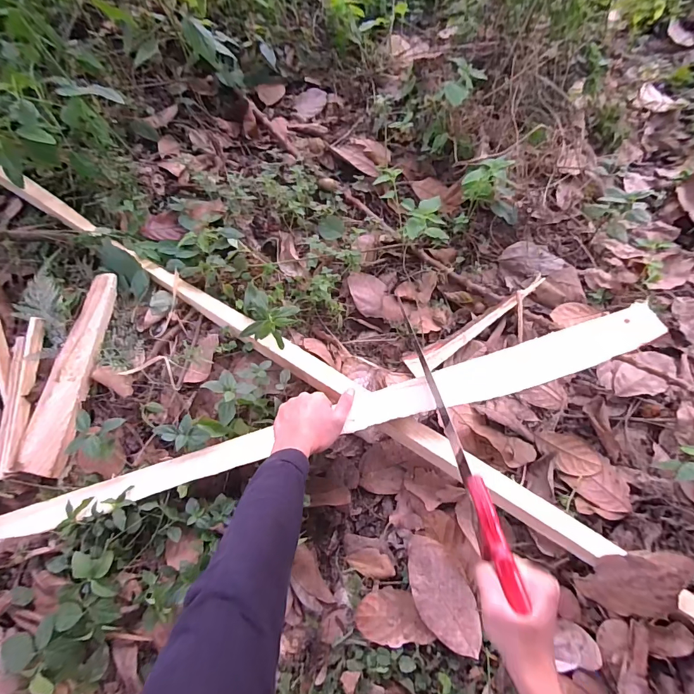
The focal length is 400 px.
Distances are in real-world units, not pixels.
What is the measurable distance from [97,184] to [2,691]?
0.824m

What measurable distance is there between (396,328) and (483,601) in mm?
454

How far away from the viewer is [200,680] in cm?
23.0

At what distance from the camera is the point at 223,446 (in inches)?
23.70

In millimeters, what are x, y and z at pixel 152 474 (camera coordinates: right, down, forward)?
(-292, 194, 581)

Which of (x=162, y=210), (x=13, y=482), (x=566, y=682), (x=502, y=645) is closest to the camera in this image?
(x=502, y=645)

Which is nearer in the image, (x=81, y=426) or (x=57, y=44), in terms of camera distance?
(x=81, y=426)

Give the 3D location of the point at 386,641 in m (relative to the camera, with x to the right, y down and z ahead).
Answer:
(0.054, 0.410, 0.532)

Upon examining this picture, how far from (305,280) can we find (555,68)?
0.628 metres

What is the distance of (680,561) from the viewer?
48.8 cm

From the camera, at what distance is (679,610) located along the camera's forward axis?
0.500 metres

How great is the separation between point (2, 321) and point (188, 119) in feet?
1.965

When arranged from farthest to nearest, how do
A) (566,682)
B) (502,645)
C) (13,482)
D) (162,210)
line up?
(162,210)
(13,482)
(566,682)
(502,645)

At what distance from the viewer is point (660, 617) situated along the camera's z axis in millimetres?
492

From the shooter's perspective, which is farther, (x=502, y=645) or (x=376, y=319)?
(x=376, y=319)

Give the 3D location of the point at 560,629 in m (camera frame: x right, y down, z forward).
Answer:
(0.291, 0.387, 0.530)

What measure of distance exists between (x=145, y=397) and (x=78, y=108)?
55.1 cm

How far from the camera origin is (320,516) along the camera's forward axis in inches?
24.45

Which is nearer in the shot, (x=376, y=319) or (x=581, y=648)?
(x=581, y=648)

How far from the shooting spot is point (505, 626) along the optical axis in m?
0.367

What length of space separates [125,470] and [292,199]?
572mm

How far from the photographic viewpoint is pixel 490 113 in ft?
2.570

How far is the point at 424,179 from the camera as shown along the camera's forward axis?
0.890 metres
